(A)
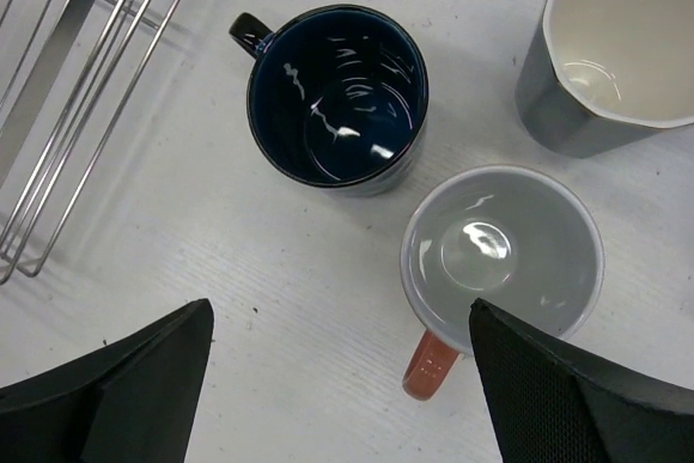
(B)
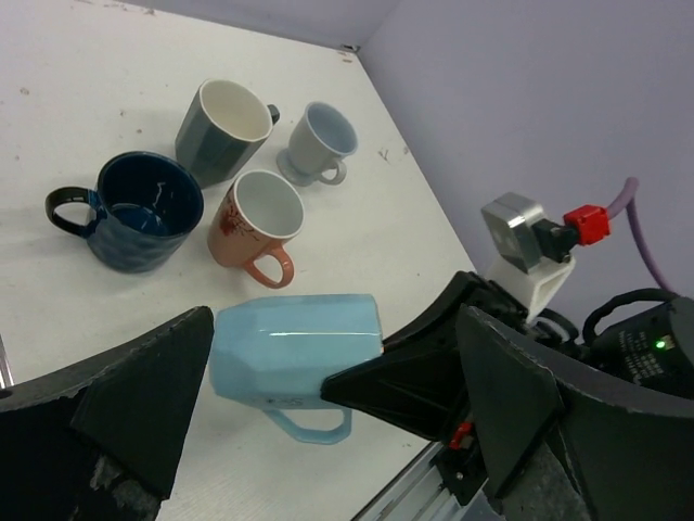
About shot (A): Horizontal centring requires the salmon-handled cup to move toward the left.
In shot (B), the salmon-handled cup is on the left.
